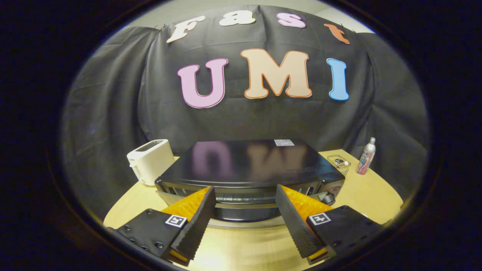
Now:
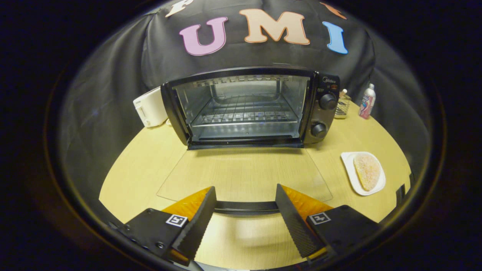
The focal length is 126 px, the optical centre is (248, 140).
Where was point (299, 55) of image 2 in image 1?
[300, 111]
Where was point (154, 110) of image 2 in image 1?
[149, 170]
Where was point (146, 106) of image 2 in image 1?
[141, 165]
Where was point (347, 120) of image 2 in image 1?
[346, 182]
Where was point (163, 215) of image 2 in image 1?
on the gripper
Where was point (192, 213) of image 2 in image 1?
on the gripper
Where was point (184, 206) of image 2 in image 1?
on the gripper
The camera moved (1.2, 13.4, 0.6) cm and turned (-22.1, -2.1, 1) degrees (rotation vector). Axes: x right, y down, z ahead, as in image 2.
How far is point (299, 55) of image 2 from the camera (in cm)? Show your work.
Match in image 1: (300, 111)
Lens distortion: too large to triangulate
Depth: about 48.4 cm
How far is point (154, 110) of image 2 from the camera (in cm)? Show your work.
Match in image 1: (149, 170)
Lens distortion: too large to triangulate
Depth: about 38.9 cm
